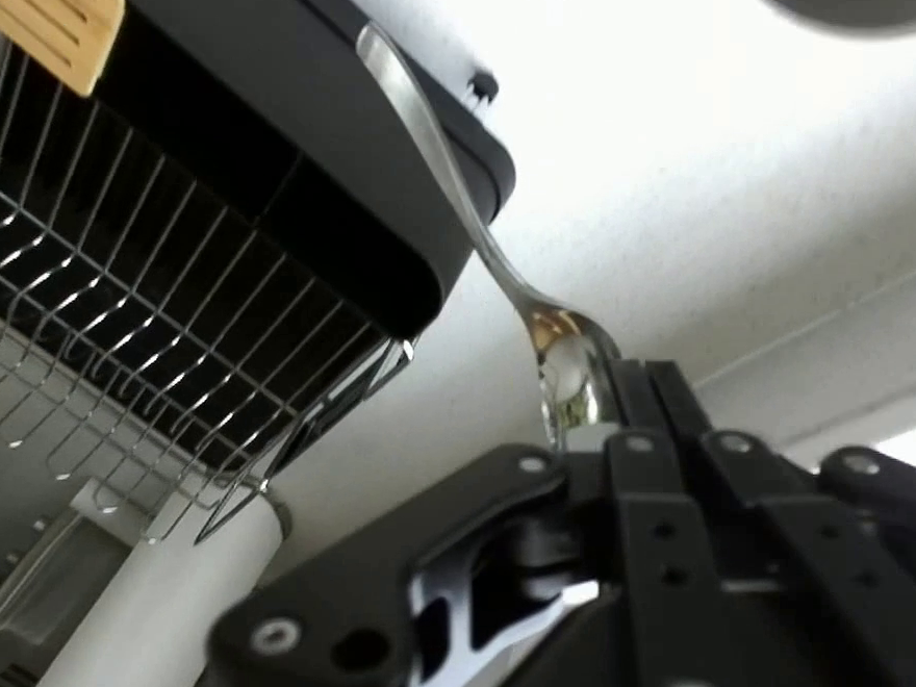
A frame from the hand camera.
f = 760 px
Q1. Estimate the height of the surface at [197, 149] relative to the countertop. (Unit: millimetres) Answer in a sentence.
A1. It's 179 millimeters up.

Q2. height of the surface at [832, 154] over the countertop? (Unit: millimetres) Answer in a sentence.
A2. Its height is 0 millimeters.

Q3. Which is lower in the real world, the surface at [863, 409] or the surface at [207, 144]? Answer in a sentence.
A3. It's the surface at [863, 409].

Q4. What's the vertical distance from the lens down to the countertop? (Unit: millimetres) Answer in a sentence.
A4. It's 485 millimeters up.

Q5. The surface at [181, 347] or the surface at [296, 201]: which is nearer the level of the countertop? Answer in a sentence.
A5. The surface at [181, 347] is lower.

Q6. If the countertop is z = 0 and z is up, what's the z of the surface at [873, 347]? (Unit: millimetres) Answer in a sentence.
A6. Its height is 56 millimeters.

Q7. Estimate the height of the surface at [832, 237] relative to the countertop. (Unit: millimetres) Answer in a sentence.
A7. It's 0 millimeters up.

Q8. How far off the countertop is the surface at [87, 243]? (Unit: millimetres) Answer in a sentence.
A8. It's 85 millimeters up.

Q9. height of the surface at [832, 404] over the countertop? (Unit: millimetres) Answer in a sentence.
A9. It's 90 millimeters up.

